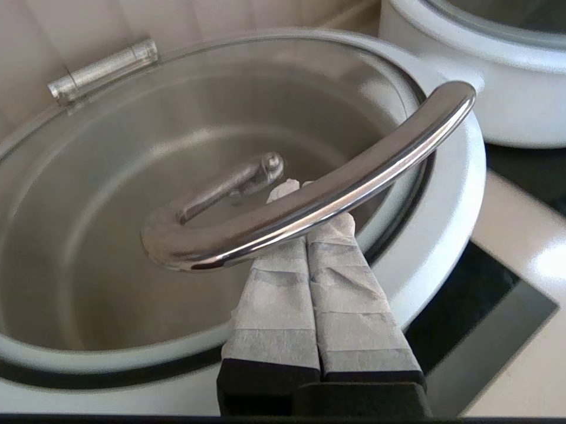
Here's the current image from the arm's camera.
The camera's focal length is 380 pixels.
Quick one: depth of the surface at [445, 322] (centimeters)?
Roughly 33.3 cm.

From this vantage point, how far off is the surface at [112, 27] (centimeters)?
39.4 cm from the camera.

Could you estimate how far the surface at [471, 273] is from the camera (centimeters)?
Its depth is about 35.7 cm.

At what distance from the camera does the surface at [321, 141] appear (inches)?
About 14.5 in from the camera.

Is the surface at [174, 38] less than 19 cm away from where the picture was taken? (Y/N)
N.

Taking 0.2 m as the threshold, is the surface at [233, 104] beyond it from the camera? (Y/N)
Y.

